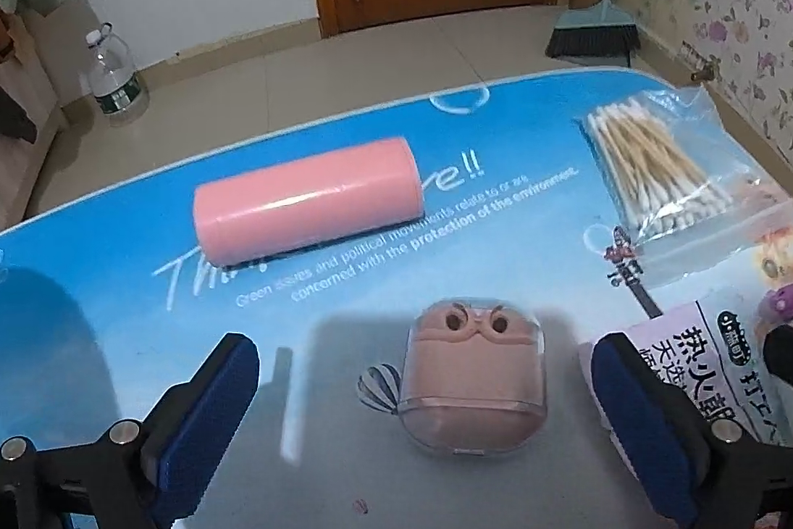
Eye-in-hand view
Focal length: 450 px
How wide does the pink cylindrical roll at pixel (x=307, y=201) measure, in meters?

About 0.033 metres.

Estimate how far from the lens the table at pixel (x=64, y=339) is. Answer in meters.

About 0.143 metres.

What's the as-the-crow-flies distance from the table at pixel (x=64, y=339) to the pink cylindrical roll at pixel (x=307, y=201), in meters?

About 0.131 metres.

